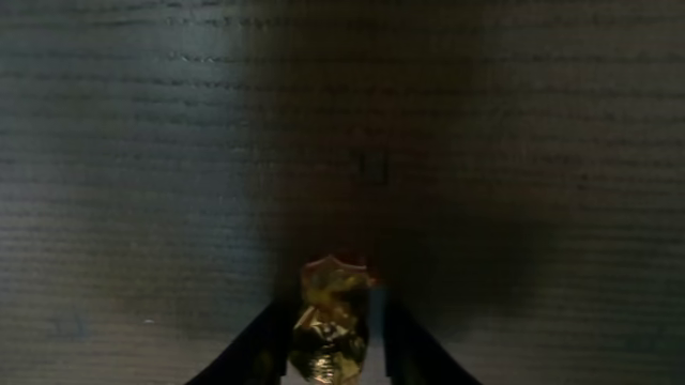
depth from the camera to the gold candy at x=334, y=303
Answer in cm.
8.0 cm.
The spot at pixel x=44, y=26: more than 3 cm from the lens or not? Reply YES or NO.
YES.
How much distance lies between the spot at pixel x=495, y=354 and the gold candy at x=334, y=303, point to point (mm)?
54 mm.
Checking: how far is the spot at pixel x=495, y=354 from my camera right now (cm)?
10.0 cm.
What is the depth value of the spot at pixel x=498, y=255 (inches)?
3.4 in.
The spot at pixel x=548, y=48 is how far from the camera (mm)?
65 mm.
